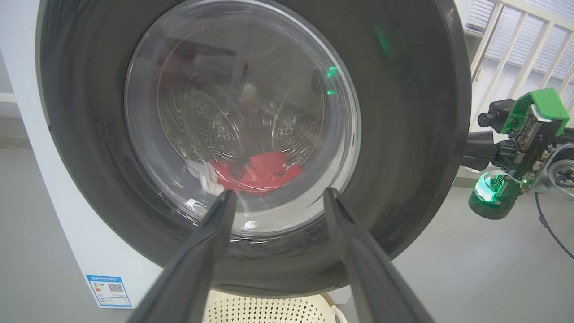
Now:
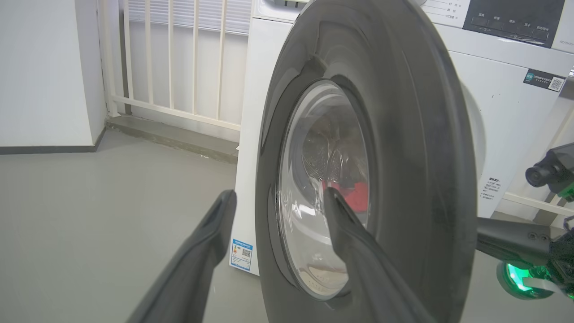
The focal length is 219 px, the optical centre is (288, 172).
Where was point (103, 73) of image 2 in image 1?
out of view
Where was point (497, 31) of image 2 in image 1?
out of view
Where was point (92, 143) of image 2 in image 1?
out of view
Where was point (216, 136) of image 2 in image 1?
hidden
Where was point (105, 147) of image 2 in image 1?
out of view
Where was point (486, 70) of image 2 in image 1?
out of view
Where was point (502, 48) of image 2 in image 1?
out of view
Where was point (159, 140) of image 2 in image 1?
out of view
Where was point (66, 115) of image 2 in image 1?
out of view
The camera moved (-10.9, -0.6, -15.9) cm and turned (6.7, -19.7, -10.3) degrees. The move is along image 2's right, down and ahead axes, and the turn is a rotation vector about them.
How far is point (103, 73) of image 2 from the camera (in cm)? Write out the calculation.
In image 1: out of view, so can't triangulate
Depth by eye ≈ 149.4 cm
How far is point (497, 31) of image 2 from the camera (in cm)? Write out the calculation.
In image 1: out of view, so can't triangulate
Depth by eye ≈ 35.2 cm
